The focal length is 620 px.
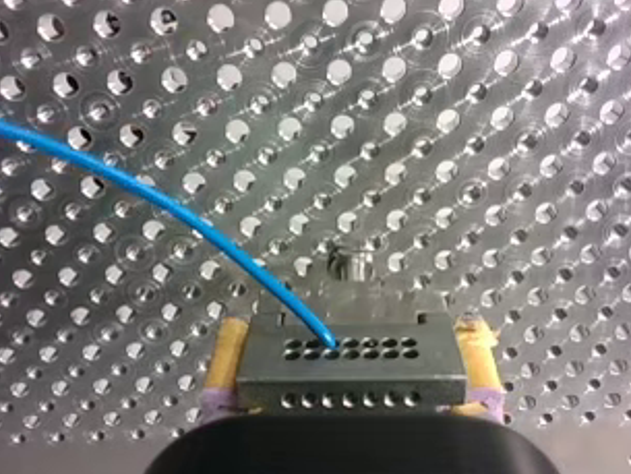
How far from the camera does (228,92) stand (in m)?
0.232

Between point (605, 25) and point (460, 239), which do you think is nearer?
point (605, 25)

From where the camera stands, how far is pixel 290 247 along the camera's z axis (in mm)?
260

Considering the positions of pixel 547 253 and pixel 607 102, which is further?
pixel 547 253

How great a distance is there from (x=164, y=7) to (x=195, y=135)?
46 mm

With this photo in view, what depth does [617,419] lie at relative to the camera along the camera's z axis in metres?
0.294

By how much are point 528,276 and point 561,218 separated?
2.9cm

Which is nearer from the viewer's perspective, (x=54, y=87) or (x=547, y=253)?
(x=54, y=87)

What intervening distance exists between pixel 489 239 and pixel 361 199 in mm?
56

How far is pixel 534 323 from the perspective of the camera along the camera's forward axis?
271 millimetres

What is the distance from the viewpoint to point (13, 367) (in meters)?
0.294

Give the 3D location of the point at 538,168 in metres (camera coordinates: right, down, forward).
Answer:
(0.087, -0.027, 0.239)

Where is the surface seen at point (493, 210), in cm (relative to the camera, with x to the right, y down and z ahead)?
(7.2, -1.1, 25.1)

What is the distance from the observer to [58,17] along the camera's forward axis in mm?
224

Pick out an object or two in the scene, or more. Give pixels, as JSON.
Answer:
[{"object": "dark connector", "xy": [350, 363]}]

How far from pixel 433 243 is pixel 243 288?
84 millimetres

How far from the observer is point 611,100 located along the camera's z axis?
0.226 metres

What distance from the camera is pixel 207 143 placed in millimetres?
241
